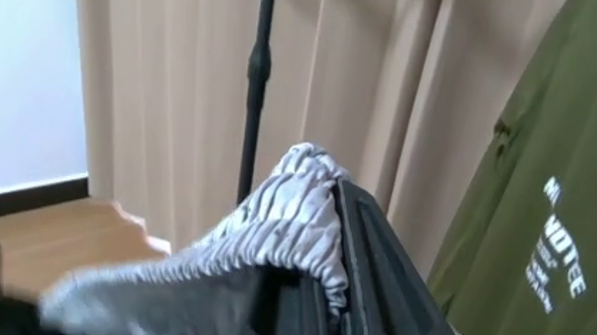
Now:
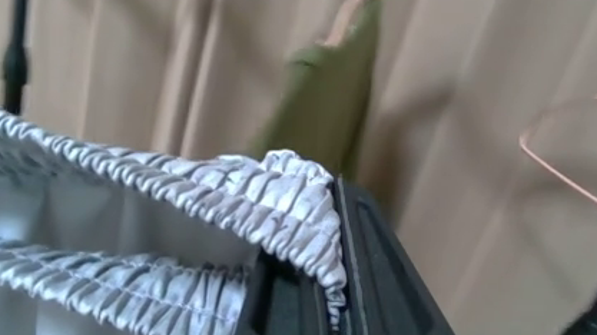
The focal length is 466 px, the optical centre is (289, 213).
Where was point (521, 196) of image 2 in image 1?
out of view
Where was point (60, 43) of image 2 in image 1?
[285, 46]
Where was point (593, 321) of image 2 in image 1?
out of view
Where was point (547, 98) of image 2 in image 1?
out of view
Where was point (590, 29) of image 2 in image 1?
out of view
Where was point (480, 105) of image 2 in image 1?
out of view
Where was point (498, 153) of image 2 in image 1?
out of view
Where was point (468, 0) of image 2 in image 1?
out of view
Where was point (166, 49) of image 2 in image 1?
[390, 39]
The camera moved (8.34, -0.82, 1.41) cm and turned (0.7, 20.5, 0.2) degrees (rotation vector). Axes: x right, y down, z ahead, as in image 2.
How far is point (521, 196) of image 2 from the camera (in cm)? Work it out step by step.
Match in image 1: out of view, so can't triangulate
Depth ~ 59.7 cm
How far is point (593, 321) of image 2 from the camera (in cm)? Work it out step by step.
Match in image 1: out of view, so can't triangulate
Depth ~ 35.7 cm
